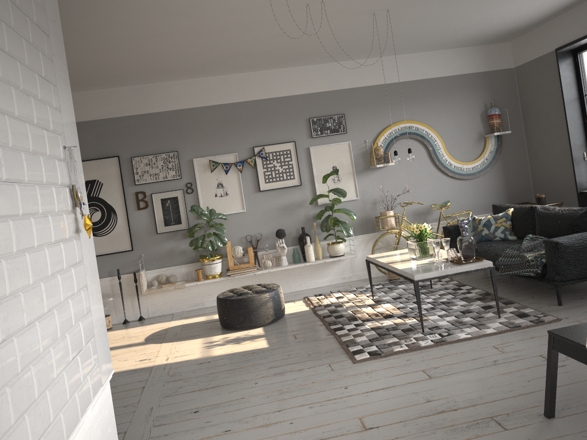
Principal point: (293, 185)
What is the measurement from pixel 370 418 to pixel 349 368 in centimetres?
81

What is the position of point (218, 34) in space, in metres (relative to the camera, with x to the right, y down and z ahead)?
(-0.75, -1.50, 5.03)

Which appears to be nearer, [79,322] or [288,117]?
[79,322]

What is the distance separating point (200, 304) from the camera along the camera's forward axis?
21.8 ft

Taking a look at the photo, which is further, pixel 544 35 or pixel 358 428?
pixel 544 35

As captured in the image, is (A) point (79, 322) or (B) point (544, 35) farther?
(B) point (544, 35)

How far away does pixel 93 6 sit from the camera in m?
3.90

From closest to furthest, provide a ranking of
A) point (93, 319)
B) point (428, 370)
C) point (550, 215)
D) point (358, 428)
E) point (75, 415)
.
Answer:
point (75, 415)
point (93, 319)
point (358, 428)
point (428, 370)
point (550, 215)

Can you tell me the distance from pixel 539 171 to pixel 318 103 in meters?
3.26

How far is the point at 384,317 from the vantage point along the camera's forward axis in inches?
192

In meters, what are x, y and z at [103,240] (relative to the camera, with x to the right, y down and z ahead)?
(-2.43, 0.71, 6.48)

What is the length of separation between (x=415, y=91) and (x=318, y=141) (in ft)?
5.16

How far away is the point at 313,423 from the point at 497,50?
6172 millimetres

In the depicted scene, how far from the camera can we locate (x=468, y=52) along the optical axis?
23.8 feet

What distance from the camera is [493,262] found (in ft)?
17.6

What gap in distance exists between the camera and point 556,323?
4.06 metres

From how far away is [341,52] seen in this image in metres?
6.51

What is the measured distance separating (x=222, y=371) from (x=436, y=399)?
1799 mm

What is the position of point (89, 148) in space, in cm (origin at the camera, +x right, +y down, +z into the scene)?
(-261, -48, 650)

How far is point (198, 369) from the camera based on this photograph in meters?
4.26

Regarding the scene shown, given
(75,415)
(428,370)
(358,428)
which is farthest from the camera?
(428,370)

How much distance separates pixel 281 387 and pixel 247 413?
15.9 inches

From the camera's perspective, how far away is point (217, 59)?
19.5 ft
